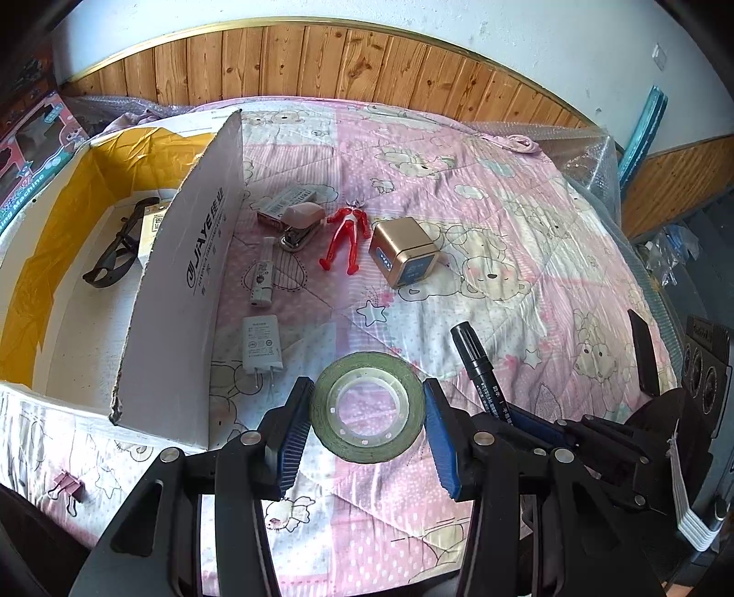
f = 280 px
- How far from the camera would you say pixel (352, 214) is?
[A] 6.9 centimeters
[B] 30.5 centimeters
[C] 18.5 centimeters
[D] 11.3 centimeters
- B
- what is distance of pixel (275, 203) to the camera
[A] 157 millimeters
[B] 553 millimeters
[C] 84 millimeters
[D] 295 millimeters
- D
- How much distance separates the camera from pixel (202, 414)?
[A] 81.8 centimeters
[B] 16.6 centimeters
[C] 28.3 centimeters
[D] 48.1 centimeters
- B
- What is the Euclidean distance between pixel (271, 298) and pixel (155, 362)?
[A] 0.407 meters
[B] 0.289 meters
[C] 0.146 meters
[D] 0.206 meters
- C
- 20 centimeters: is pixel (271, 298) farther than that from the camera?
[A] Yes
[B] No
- A
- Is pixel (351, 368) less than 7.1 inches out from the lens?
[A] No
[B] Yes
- B
